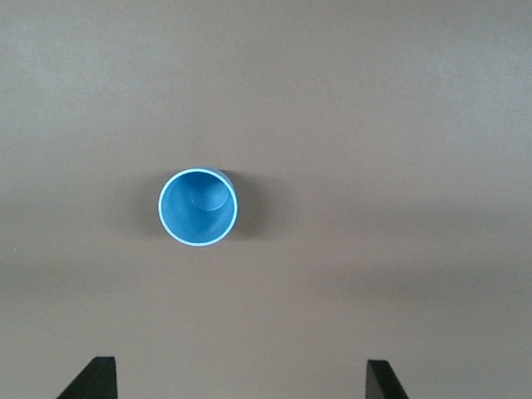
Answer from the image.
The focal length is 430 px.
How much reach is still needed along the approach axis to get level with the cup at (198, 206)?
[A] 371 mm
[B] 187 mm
[A] 371 mm

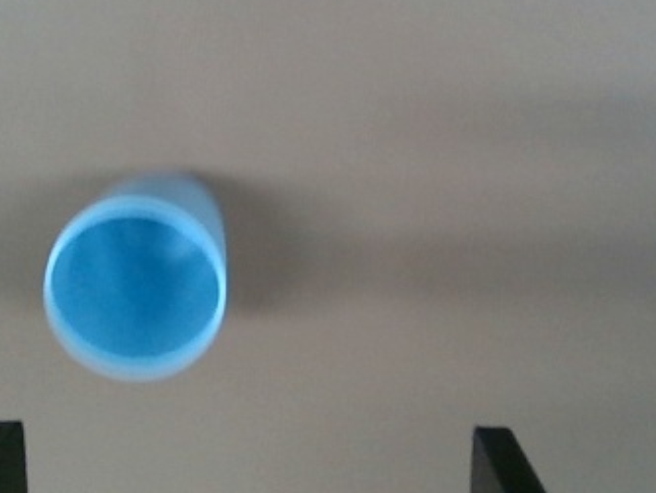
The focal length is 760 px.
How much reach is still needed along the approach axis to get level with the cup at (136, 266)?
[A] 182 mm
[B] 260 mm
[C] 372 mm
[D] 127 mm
[B] 260 mm

